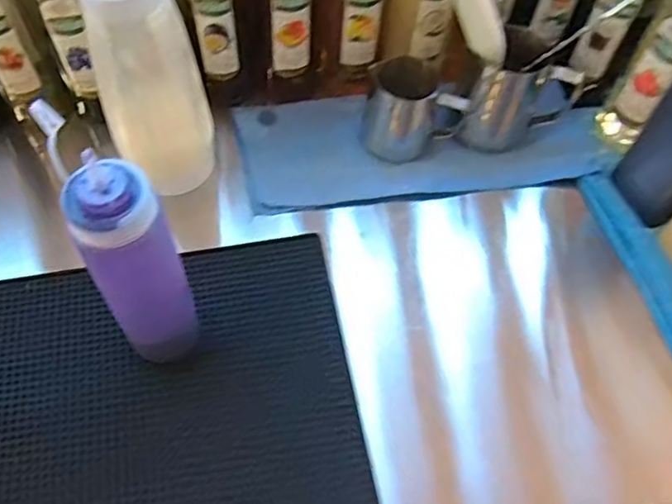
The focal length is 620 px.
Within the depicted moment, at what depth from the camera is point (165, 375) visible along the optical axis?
0.59 meters

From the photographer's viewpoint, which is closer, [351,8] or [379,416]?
[351,8]

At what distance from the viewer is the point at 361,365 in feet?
4.26

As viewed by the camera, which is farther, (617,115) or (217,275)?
(617,115)

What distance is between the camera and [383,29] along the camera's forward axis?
69.5 centimetres

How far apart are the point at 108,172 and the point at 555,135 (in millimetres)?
537

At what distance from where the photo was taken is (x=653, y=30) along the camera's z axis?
60.6cm

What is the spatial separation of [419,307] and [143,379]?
3.075 ft

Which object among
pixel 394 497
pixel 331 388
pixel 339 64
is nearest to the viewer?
pixel 331 388

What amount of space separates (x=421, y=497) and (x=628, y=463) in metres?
0.52

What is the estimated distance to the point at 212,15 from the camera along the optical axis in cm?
61.8

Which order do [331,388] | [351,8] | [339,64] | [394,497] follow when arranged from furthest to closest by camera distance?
[394,497] > [339,64] > [351,8] > [331,388]

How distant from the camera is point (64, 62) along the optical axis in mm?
628

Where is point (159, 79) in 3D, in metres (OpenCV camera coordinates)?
(-0.153, -0.149, 0.525)

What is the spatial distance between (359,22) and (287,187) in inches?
7.44

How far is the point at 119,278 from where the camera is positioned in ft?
1.45

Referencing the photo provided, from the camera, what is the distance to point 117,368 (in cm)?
58.3

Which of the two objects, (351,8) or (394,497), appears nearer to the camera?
(351,8)

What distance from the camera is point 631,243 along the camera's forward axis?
0.64m

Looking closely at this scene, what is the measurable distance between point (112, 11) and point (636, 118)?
52.0 cm

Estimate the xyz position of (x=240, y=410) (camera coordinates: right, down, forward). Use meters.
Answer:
(-0.090, 0.149, 0.576)

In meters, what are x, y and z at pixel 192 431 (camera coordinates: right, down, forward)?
(-0.135, 0.169, 0.573)

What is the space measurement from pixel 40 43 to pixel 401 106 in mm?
384
